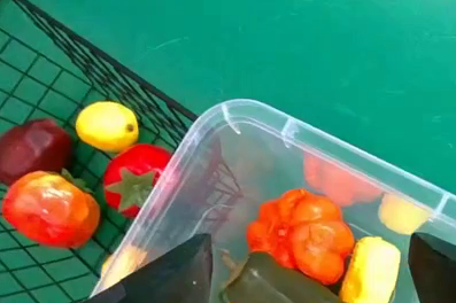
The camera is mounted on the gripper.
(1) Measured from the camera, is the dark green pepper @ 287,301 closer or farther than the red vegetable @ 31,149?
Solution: Closer
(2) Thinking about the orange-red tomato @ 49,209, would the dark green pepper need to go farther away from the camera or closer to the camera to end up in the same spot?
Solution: Farther
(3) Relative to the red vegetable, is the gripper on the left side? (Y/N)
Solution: N
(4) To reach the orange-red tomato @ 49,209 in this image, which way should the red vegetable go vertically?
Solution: Down
